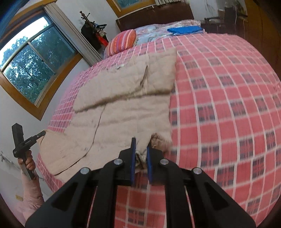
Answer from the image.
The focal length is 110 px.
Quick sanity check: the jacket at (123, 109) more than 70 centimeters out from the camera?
no

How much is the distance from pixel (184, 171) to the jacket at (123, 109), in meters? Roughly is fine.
It comes to 0.30 meters.

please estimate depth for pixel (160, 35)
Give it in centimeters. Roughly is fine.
140 centimeters.

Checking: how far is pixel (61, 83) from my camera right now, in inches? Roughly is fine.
53 inches from the camera.

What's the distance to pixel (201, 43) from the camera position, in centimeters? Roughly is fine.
The depth is 38 centimeters.

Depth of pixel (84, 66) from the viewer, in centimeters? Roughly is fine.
It's 178 centimeters away.

